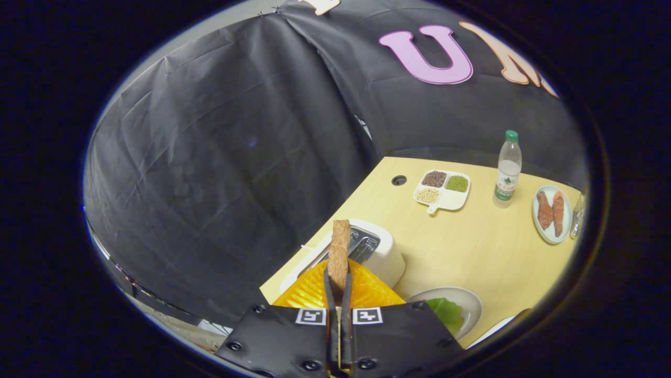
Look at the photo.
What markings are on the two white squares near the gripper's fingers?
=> They have black, blocky patterns like printed marker tags.
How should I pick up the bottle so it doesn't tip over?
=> Grip it gently around the middle and keep it upright.
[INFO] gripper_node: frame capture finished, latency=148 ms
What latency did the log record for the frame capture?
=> 148 ms
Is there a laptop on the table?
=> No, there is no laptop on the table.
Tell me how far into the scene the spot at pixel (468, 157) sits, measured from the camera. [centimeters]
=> 49.1
